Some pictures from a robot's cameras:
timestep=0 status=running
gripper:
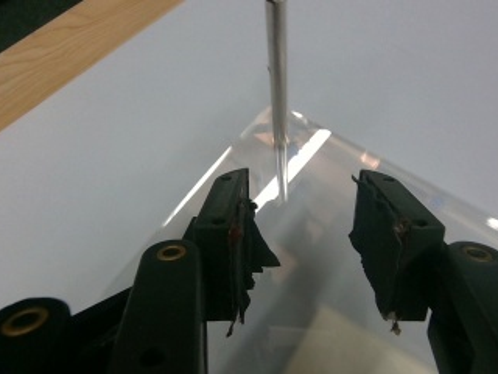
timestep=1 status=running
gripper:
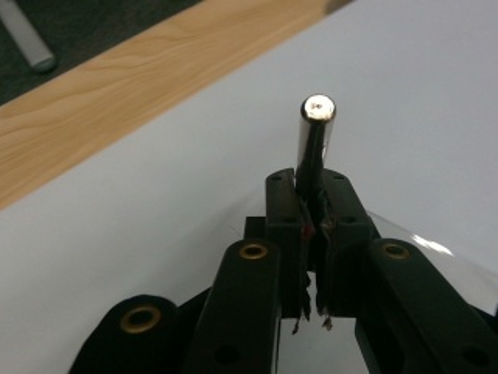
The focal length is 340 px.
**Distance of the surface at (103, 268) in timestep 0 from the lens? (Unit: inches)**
5.3 inches from the camera.

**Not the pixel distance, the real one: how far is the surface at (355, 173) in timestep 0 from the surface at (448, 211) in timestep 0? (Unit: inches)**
Around 1.6 inches.

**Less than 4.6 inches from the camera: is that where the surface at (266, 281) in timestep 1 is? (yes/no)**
yes

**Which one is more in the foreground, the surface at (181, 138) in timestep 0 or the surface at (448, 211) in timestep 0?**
the surface at (448, 211) in timestep 0

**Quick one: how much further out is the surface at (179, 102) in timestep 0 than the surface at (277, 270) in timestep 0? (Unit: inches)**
Estimated 1.8 inches.

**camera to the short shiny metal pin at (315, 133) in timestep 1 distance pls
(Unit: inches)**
It's 3.0 inches away.

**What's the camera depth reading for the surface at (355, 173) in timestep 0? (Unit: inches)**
Approximately 5.6 inches.

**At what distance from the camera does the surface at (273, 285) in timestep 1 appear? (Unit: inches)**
Depth: 2.5 inches.

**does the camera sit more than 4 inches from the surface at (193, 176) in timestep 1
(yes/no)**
yes

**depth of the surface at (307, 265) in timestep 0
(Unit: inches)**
It's about 5.0 inches away.

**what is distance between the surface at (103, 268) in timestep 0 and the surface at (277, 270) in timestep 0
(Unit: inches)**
Looks like 2.7 inches.

